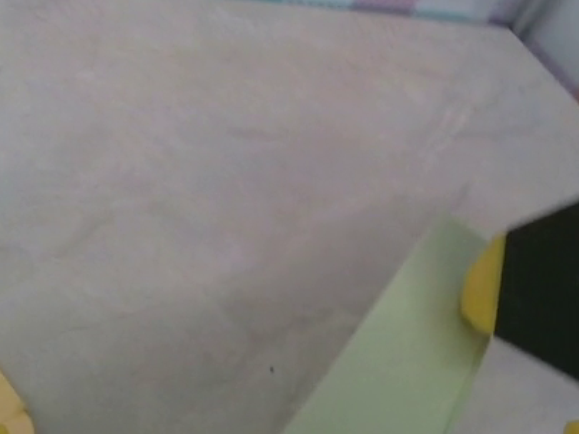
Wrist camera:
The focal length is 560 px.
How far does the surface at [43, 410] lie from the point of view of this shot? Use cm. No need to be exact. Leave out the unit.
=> 24
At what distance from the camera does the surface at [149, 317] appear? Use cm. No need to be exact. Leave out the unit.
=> 28
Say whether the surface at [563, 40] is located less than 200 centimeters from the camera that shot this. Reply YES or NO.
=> YES.
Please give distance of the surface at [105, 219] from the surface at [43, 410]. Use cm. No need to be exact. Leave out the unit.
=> 11
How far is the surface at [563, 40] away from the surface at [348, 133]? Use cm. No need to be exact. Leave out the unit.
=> 42
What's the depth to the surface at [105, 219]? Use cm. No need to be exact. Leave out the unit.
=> 32
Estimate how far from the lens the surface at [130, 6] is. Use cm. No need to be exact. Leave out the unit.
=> 47
